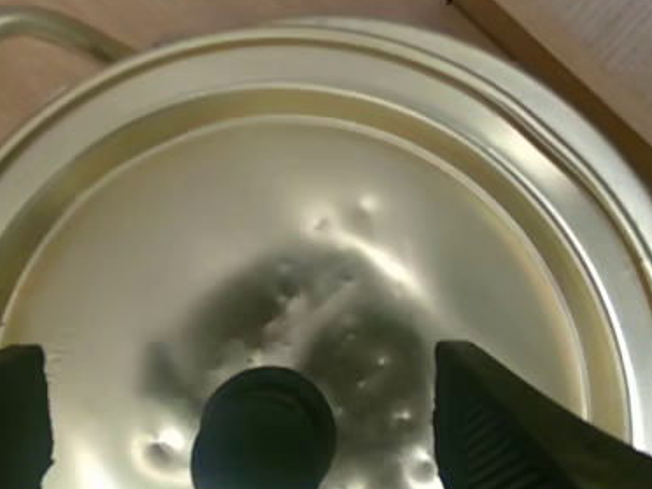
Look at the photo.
<question>What distance is the black knob at pixel (x=260, y=447) from the camera at?
A) 0.12m B) 0.06m</question>
<answer>A)</answer>
<question>What is the depth value of the spot at pixel (x=158, y=409)?
A) 0.07m B) 0.15m C) 0.05m D) 0.10m</question>
<answer>B)</answer>
<question>Say which is more distant from the camera: the spot at pixel (x=209, y=437) or the spot at pixel (x=263, y=191).
A) the spot at pixel (x=263, y=191) B) the spot at pixel (x=209, y=437)</question>
<answer>A)</answer>
